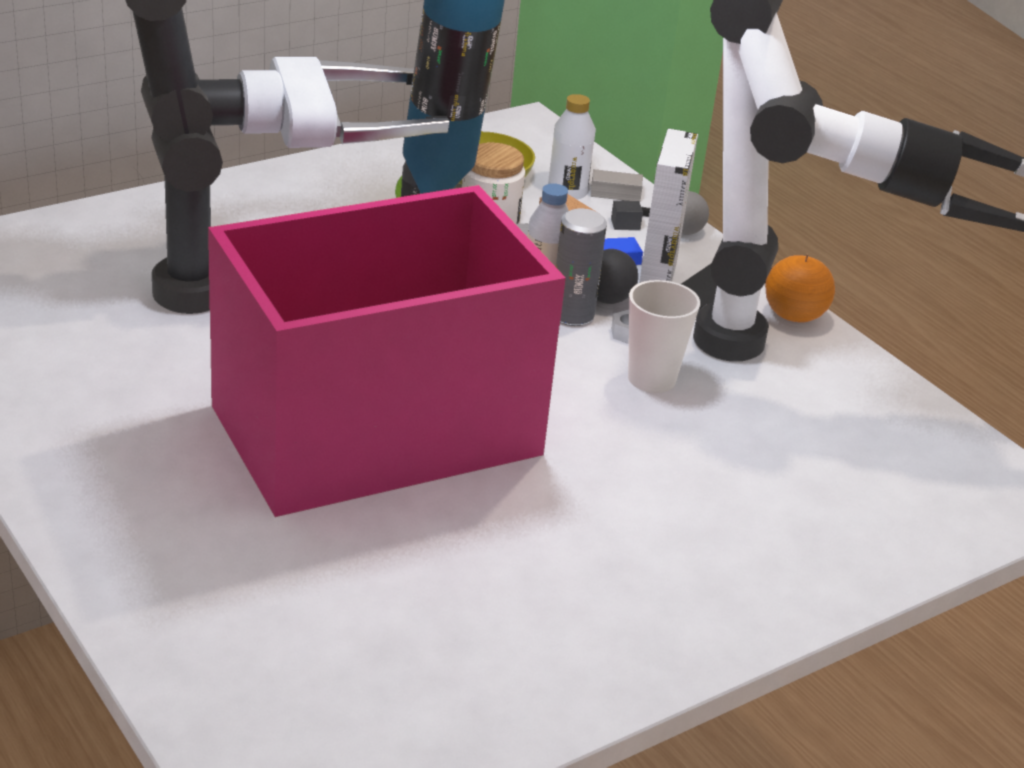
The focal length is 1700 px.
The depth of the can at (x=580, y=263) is 6.4 feet.
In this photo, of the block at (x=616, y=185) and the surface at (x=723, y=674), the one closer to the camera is the surface at (x=723, y=674).
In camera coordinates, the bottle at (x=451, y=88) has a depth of 6.2 feet.
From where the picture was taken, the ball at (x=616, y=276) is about 6.6 feet away.
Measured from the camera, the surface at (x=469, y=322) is 5.4 feet away.
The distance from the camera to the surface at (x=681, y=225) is 6.8 feet.
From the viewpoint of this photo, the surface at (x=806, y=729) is 8.5 feet away.
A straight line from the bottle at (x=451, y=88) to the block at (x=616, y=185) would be 1.4 feet long.
